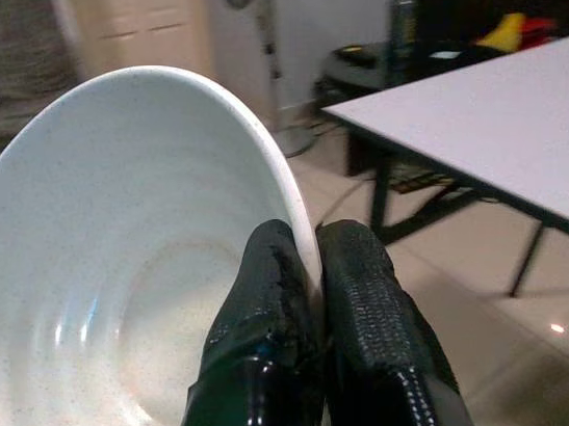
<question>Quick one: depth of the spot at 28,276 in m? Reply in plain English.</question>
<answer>I'd estimate 0.146 metres.</answer>
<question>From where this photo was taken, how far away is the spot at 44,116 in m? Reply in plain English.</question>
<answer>The depth is 0.129 metres.</answer>
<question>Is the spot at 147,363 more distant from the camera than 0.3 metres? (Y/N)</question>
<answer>N</answer>
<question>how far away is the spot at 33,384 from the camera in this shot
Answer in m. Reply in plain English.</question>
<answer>The camera is 0.143 metres from the spot at 33,384.</answer>
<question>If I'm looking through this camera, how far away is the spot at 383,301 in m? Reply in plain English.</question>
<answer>The camera is 0.062 metres from the spot at 383,301.</answer>
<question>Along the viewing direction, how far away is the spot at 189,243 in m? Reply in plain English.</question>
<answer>0.139 metres or so.</answer>
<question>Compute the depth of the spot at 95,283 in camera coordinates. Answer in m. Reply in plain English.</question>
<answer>0.147 metres or so.</answer>
